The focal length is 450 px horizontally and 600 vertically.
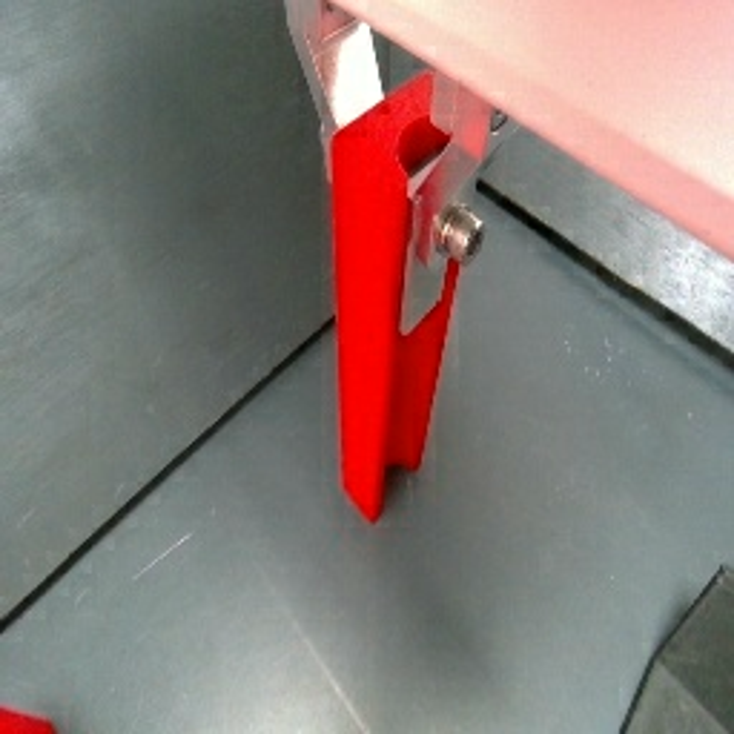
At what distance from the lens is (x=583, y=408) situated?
9.93 inches

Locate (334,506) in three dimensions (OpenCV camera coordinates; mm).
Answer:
(-12, 52, 229)

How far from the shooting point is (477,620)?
0.202m

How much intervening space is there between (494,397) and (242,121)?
0.182m

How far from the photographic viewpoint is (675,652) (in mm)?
183

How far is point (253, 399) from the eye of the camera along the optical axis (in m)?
0.259

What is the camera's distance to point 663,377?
0.261 m

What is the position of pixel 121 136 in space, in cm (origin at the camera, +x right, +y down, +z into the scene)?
(-11.5, -8.5, 21.6)

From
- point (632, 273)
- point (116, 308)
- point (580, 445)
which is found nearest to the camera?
point (116, 308)

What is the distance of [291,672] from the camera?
0.193m

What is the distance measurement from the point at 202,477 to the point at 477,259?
205 millimetres

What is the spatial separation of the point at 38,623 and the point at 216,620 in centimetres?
8.2

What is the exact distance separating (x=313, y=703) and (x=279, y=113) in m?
0.228

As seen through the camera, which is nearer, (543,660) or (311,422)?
(543,660)

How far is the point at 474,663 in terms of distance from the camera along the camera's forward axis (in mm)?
194

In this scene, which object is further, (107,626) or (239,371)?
(239,371)

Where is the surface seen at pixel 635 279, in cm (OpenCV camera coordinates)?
(17.4, -4.3, 28.1)

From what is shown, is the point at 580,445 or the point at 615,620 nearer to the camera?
the point at 615,620

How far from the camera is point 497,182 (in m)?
0.328

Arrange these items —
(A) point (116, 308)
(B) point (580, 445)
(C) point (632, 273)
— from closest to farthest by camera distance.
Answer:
(A) point (116, 308)
(B) point (580, 445)
(C) point (632, 273)

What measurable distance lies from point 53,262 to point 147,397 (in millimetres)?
62

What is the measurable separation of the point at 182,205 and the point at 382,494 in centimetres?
15.2

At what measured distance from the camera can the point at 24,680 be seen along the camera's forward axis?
0.634 ft
